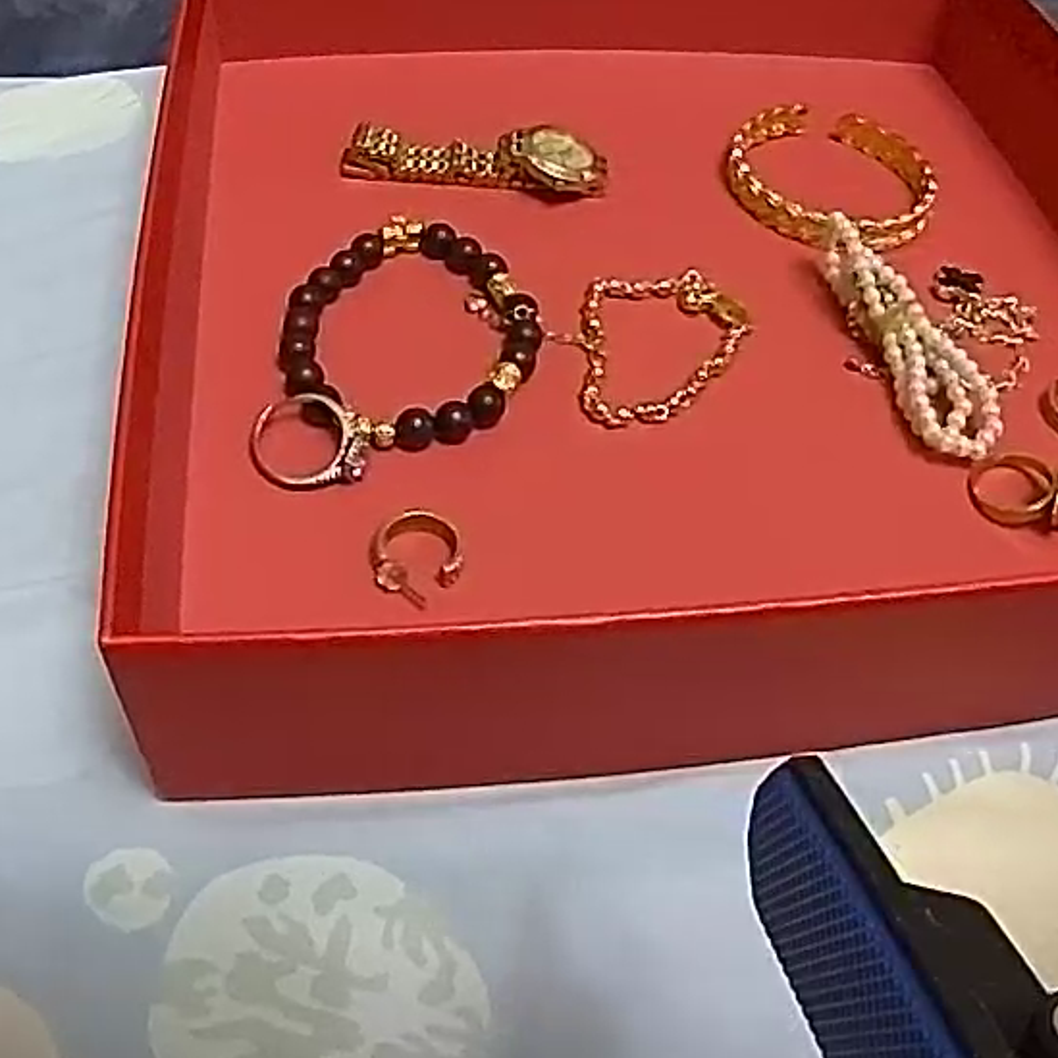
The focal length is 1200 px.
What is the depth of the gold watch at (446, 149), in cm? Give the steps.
Real span ≈ 6.6 cm
Opposite edges: (351, 139), (608, 167)
Span in the image = √((608 - 351)² + (167 - 139)²) = 259 px
Distance from the camera = focal length · real span / span in the image = 1200 · 6.6 / 259 = 30.6 cm
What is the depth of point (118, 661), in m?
0.160
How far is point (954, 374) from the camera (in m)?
0.245
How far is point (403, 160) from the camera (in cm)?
30.3
